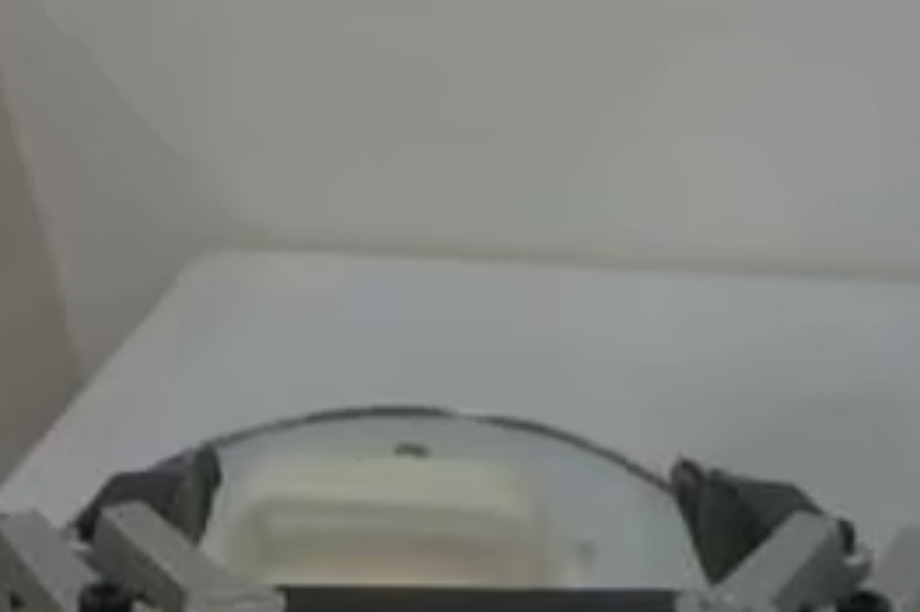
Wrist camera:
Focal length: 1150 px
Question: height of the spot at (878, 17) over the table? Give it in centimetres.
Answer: 14.4

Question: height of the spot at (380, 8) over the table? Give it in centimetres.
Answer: 15.1

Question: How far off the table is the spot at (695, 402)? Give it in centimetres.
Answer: 0.0

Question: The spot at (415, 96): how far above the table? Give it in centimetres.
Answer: 9.8

